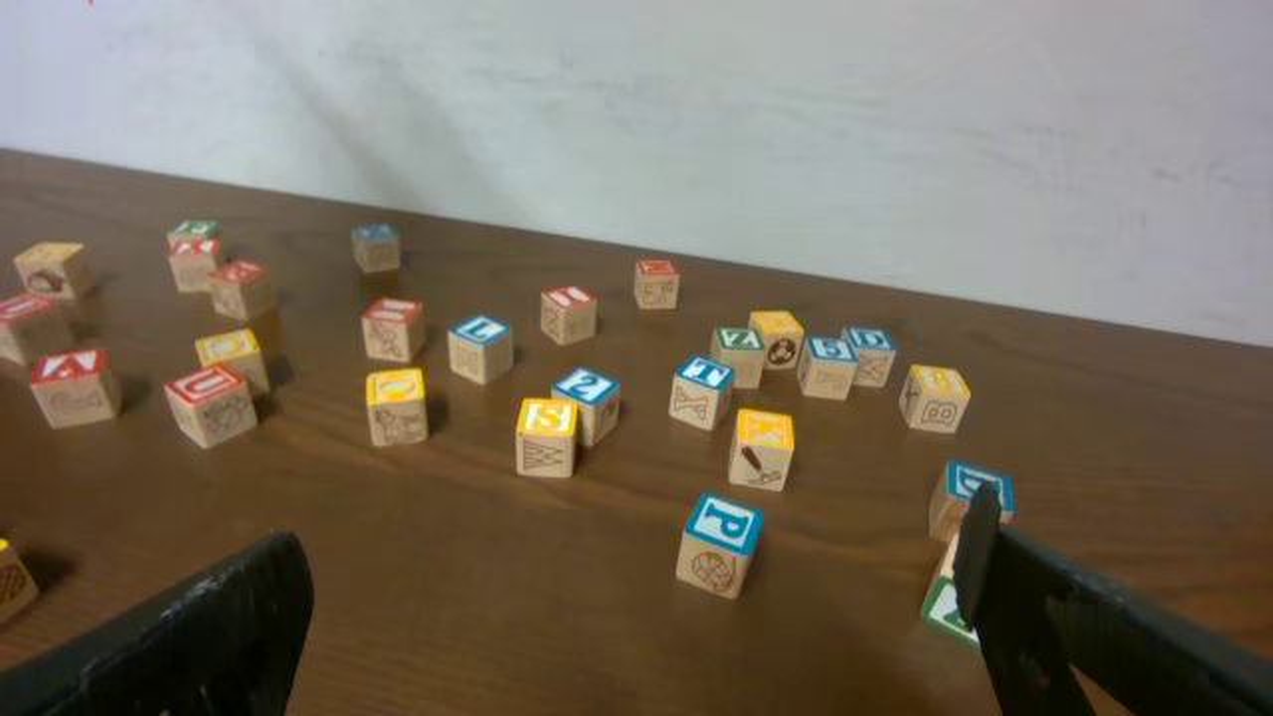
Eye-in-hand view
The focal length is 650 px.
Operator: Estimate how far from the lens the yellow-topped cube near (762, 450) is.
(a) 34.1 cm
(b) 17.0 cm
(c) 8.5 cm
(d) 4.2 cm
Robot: a
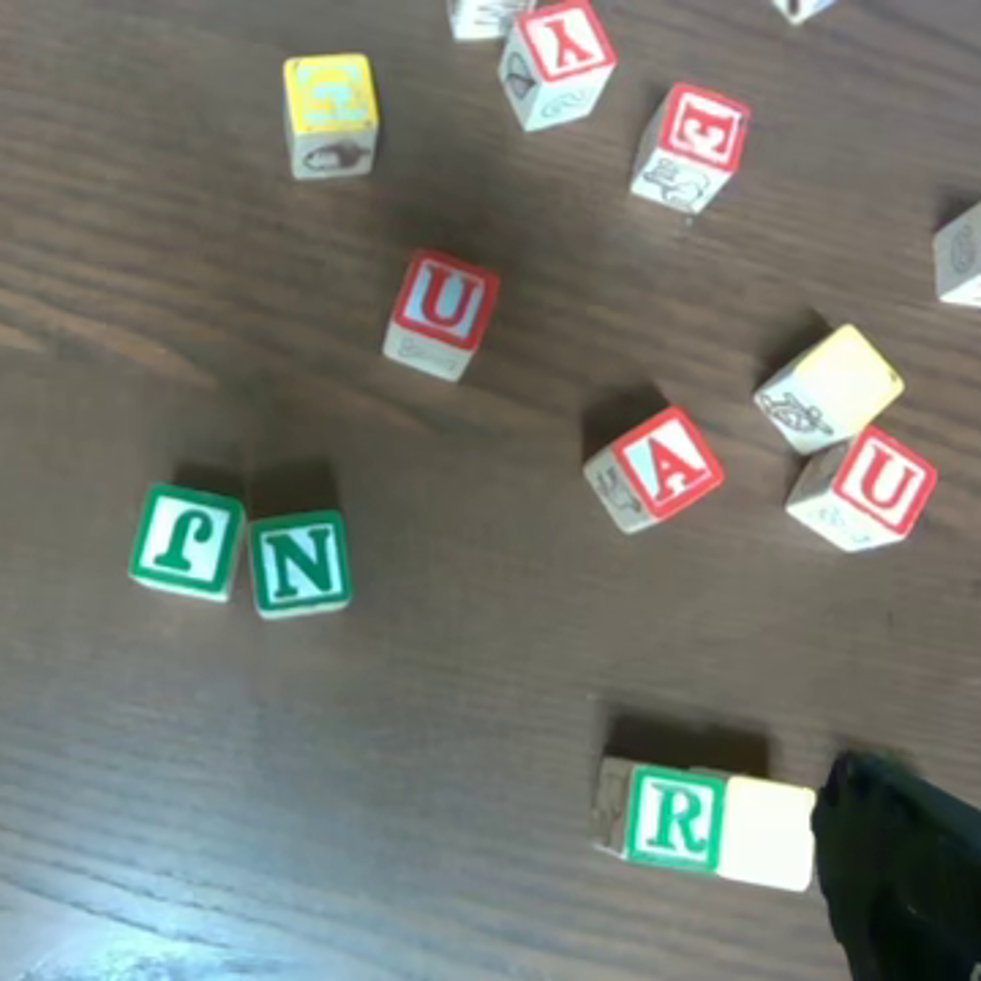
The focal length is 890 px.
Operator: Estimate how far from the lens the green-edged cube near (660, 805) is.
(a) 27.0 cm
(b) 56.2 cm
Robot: a
